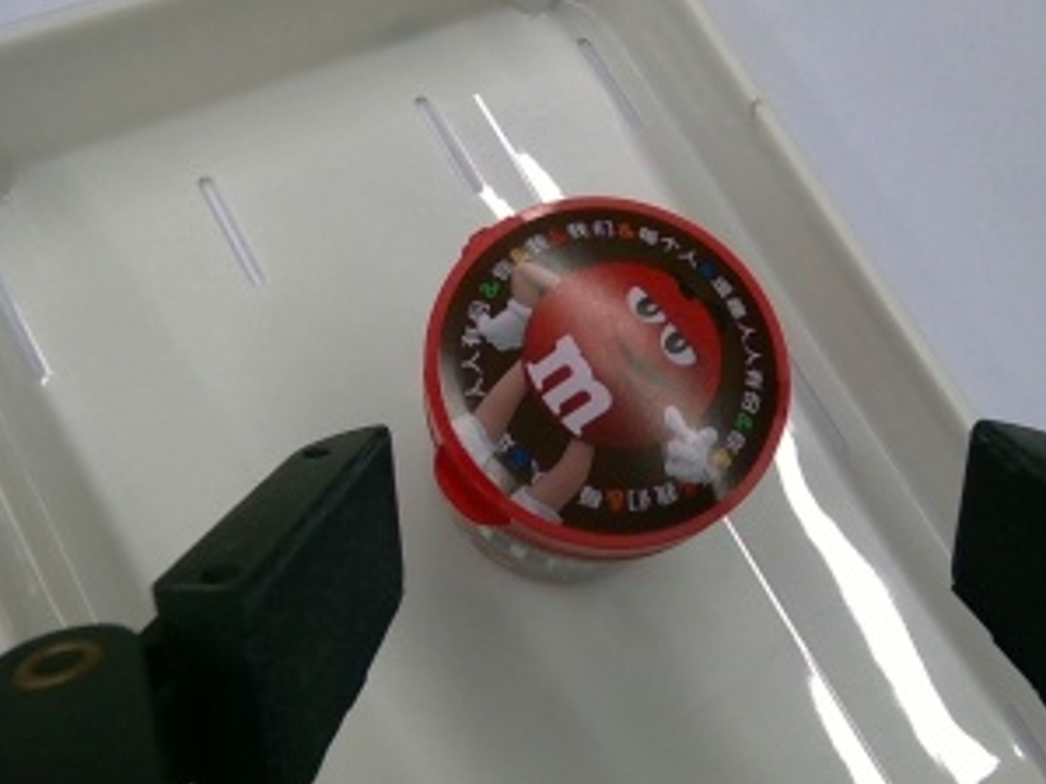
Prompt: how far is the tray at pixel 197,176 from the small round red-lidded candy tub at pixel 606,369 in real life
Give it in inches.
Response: 5.7 inches

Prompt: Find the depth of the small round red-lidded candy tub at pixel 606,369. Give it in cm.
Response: 12.9 centimetres

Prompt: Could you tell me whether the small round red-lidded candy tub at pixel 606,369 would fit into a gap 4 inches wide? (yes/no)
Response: Yes

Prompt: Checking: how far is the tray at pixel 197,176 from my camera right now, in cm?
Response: 20.4 centimetres

